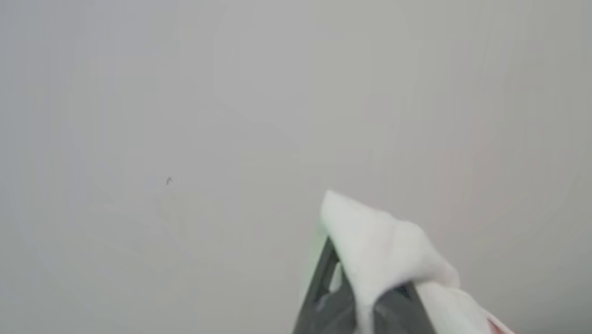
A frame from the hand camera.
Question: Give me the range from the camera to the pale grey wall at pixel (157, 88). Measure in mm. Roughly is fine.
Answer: approx. 420 mm

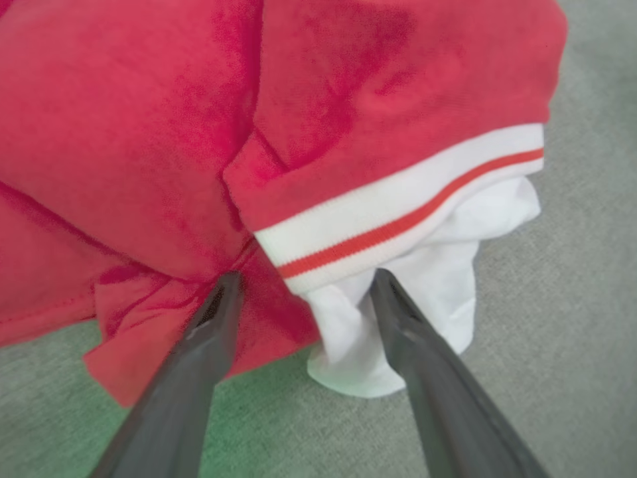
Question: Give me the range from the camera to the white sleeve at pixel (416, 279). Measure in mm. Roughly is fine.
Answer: approx. 107 mm

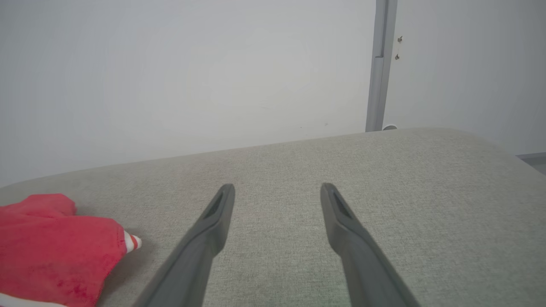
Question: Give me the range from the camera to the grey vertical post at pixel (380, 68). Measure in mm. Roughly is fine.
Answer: approx. 528 mm

